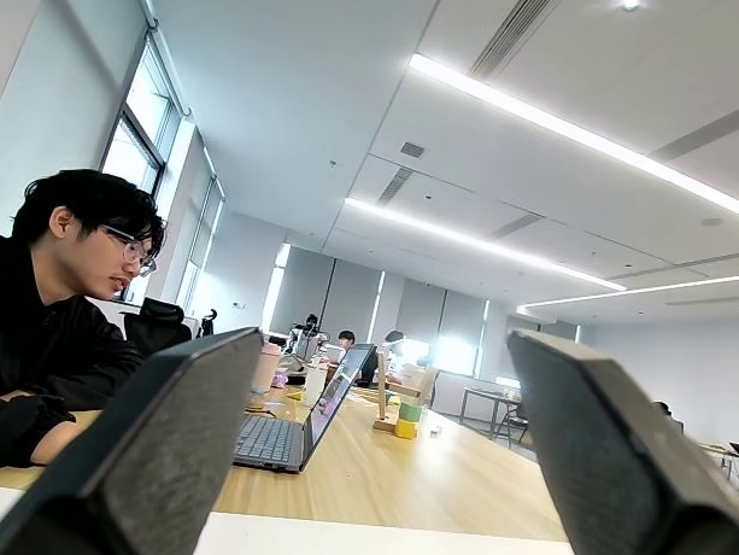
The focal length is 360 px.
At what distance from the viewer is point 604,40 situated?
1.781 meters

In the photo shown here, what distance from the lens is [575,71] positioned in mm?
1967

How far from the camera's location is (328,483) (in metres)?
0.490

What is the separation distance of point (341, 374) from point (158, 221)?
446 millimetres

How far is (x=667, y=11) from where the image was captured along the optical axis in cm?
157.5

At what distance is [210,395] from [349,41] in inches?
96.88

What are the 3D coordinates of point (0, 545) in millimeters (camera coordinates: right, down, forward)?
(-41, 30, 38)

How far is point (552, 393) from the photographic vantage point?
77 mm

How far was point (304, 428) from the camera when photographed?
2.251 feet

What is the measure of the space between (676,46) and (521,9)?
0.729m

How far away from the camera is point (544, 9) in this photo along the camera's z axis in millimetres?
1728

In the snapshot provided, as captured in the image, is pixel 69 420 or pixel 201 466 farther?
pixel 69 420

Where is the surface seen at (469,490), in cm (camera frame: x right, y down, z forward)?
(16.4, 34.9, 57.5)

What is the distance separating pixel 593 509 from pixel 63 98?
2.689 m

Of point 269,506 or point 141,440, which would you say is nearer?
point 141,440

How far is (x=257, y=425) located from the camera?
675 millimetres

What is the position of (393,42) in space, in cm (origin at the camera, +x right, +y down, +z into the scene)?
(13.1, -126.6, 207.4)

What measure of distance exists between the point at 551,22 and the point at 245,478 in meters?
2.211

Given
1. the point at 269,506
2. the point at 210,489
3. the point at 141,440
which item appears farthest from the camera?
the point at 269,506

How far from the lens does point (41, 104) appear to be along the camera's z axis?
1.842 meters

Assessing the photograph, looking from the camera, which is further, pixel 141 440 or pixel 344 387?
pixel 344 387

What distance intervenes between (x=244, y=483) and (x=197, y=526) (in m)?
0.440

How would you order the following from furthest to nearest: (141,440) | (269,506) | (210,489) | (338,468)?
(338,468), (269,506), (210,489), (141,440)
